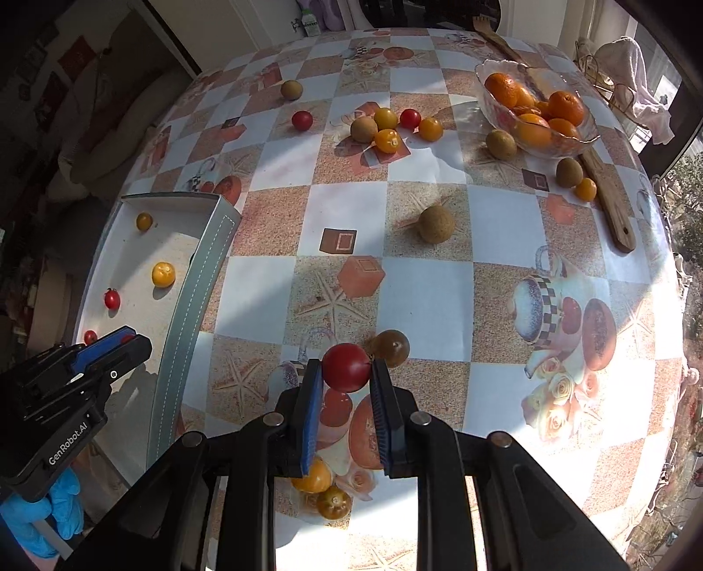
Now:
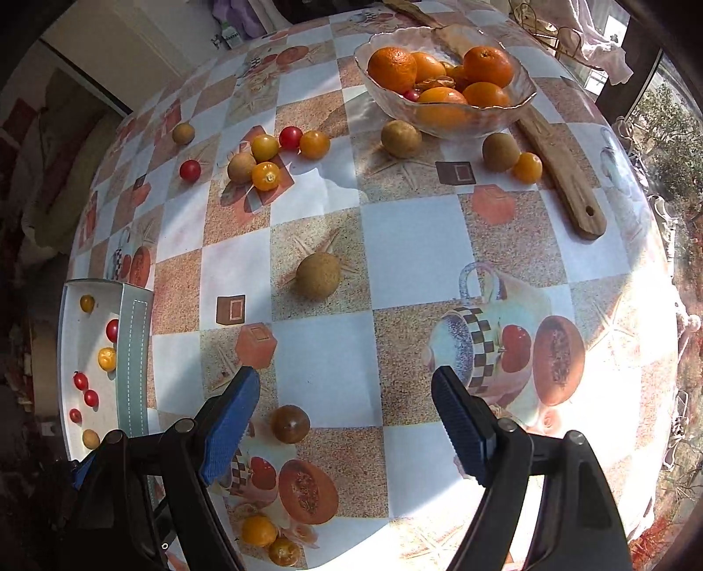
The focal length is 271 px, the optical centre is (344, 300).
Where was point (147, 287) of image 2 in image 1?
[237, 209]
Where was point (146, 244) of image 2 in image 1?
[237, 174]
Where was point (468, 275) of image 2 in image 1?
[542, 253]
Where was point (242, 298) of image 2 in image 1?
[353, 232]
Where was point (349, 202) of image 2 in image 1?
[458, 179]
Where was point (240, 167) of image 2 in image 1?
[364, 127]
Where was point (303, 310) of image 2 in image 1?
[414, 252]
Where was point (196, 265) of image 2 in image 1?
[301, 198]
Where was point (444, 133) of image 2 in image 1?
[532, 148]
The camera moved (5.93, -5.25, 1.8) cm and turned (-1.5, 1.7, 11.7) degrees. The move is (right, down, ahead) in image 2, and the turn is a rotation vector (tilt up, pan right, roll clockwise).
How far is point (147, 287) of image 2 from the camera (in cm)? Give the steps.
Match in image 1: (237, 209)
Lens distortion: too large to triangulate
Estimated depth ≈ 20.4 cm
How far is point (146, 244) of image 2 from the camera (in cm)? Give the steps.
Match in image 1: (237, 174)
Lens distortion: too large to triangulate
Estimated depth ≈ 21.5 cm
